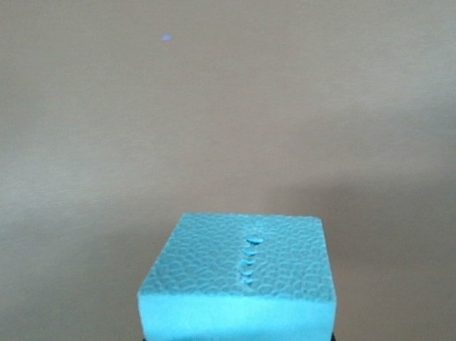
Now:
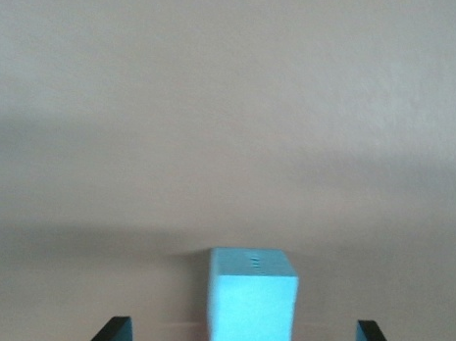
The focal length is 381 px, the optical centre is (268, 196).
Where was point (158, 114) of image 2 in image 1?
[392, 200]
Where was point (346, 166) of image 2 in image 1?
out of view
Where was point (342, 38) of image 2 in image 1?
out of view
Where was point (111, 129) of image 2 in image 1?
[351, 233]
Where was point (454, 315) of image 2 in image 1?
out of view
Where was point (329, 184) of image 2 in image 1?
out of view
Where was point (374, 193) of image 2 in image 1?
out of view
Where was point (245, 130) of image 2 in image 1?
out of view
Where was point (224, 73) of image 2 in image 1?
[444, 134]
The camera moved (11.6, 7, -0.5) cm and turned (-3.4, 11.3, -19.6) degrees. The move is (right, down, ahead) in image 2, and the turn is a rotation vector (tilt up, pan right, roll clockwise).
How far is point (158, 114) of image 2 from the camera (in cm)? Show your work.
Match in image 1: (392, 200)
Lens distortion: small
Without the rotation = (392, 200) rotated by (3.4, -11.3, 19.6) degrees = (310, 205)
Parallax in x = 310 - 158 = 152 px
Pixels from centre = 310 - 268 = 42 px
Depth = (focal length * move right - pixels from centre * move ahead) / parallax = (381 * 11.6 - 42 * (-0.5)) / 152 = (4419.6 - (-21)) / 152 = 4440.6 / 152 = 29.2 cm
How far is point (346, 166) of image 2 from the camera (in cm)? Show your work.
Match in image 1: out of view, so can't triangulate
Depth ~ 32.7 cm
